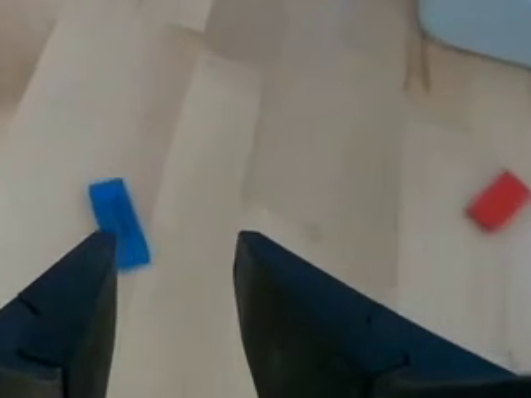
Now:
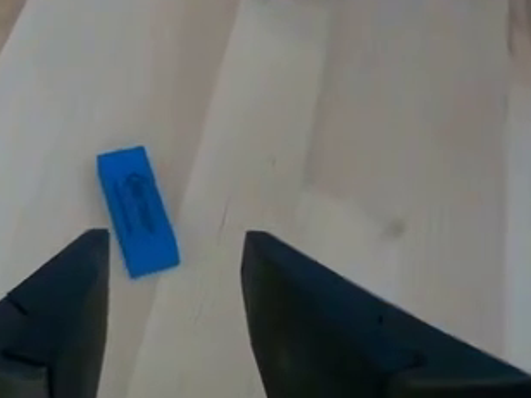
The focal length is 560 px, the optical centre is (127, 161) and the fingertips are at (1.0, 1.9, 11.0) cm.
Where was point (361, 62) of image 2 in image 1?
[288, 108]
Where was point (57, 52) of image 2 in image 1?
[57, 111]
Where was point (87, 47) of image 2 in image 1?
[78, 106]
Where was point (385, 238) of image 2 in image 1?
[309, 241]
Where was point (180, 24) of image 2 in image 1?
[148, 86]
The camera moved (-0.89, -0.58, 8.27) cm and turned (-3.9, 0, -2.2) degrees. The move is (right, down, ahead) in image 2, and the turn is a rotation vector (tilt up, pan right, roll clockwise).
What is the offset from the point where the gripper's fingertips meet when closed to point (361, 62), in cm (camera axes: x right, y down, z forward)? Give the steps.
In image 1: (288, 108)
Lens distortion: small
With the camera's turn undone = (288, 108) rotated by (3.9, 0, 2.2) degrees = (292, 76)
Parallax in x = 292 - 361 = -69 px
Pixels from centre = 292 - 127 = 165 px
Depth = (focal length × move right - pixels from centre × move ahead) / parallax = (560 × (-0.89) - 165 × 8.27) / (-69) = (-498.4 - 1364.55) / (-69) = -1862.95 / (-69) = 27.0 cm
Right of the camera = (x - centre x) × depth / focal length = (361 - 127) × 27.0 / 560 = 11.3 cm
Down from the camera = (y - centre y) × depth / focal length = (62 - 161) × 27.0 / 560 = -4.8 cm
Offset = (right, down, depth) - fingertips = (11.3, -4.8, 27.0) - (1.0, 1.9, 11.0) = (10.3, -6.7, 16.0) cm
Between the fingers? no
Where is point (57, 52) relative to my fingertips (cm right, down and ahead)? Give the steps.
In image 1: (57, 111)
Lens distortion: small
With the camera's turn undone = (57, 111) rotated by (3.9, 0, 2.2) degrees = (59, 70)
Parallax in y = 70 - 52 = 18 px
Pixels from centre = 70 - 161 = -91 px
Depth = (focal length × move down - pixels from centre × move ahead) / parallax = (560 × (-0.58) - (-91) × 8.27) / 18 = (-324.8 - (-752.57)) / 18 = 427.77 / 18 = 23.8 cm
Right of the camera = (x - centre x) × depth / focal length = (57 - 127) × 23.8 / 560 = -3.0 cm
Down from the camera = (y - centre y) × depth / focal length = (52 - 161) × 23.8 / 560 = -4.6 cm
Offset = (right, down, depth) - fingertips = (-3.0, -4.6, 23.8) - (1.0, 1.9, 11.0) = (-4.0, -6.5, 12.8) cm
Between the fingers? no
